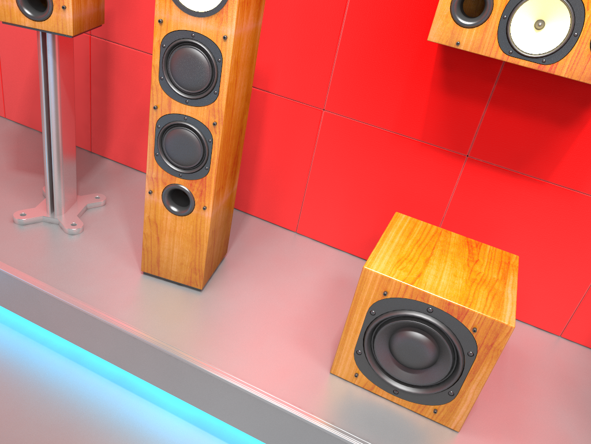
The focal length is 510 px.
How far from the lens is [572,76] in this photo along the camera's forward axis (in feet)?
4.03

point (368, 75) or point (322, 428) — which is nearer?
point (322, 428)

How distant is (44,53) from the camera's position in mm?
1491

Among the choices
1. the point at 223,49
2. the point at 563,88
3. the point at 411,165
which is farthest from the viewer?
the point at 411,165

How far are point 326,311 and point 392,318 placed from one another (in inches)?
15.5

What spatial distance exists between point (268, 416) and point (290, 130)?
0.98 metres

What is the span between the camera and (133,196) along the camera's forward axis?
2003mm

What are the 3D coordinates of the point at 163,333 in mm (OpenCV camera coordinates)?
(-363, 305, 1404)

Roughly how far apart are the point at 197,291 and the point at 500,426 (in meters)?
0.93

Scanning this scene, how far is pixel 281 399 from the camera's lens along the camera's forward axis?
50.5 inches

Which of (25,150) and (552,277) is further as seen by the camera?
(25,150)

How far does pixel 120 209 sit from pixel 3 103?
0.96 meters

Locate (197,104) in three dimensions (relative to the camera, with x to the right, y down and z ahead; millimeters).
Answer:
(-250, -299, 1302)

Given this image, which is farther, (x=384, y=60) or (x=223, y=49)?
(x=384, y=60)

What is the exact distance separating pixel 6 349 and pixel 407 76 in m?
1.50

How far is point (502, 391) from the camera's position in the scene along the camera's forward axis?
1466 millimetres

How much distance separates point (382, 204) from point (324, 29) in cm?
62

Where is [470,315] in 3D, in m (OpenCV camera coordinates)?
(0.40, 0.21, 1.16)

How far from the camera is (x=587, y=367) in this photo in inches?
64.2

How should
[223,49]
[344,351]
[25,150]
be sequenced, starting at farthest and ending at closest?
[25,150], [344,351], [223,49]

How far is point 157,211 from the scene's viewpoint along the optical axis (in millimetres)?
1481

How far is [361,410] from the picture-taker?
1305 millimetres

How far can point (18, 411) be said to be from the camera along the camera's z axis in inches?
54.9
